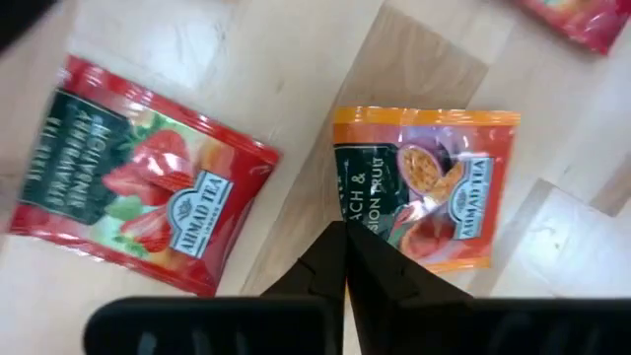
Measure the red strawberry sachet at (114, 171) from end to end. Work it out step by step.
Actual size: about 7.3 cm
Endpoints: (39, 142), (242, 222)
Apparent size = sqrt((242 - 39)^2 + (222 - 142)^2) = 218 px
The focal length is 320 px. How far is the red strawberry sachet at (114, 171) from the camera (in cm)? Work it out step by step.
Distance from the camera = focal length * actual size / apparent size = 320 * 7.3 / 218 = 10.7 cm
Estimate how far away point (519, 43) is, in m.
0.114
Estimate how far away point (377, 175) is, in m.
0.110
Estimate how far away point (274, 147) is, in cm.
11.6
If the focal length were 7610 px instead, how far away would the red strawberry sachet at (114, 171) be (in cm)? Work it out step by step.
Distance from the camera = focal length * actual size / apparent size = 7610 * 7.3 / 218 = 254.8 cm
